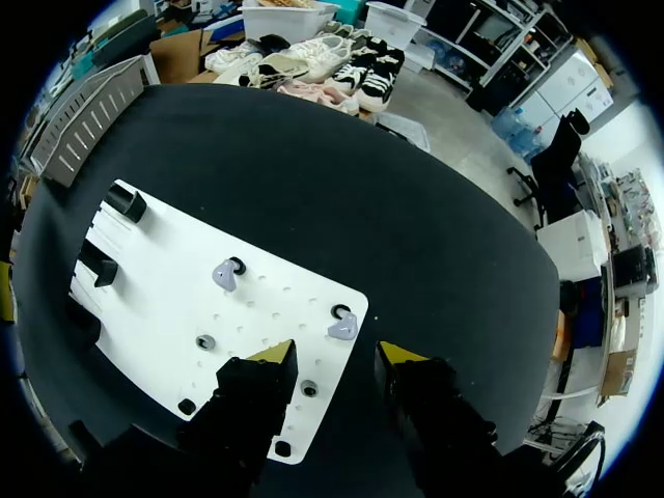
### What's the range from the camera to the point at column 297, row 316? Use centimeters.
Depth: 14.9 cm.

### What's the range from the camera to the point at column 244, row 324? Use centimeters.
Depth: 14.0 cm.

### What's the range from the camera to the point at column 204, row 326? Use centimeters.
Depth: 13.3 cm.

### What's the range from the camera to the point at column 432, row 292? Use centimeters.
Depth: 18.5 cm.

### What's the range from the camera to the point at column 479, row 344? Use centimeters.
Depth: 18.4 cm.

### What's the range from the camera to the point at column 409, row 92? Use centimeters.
Depth: 147.0 cm.

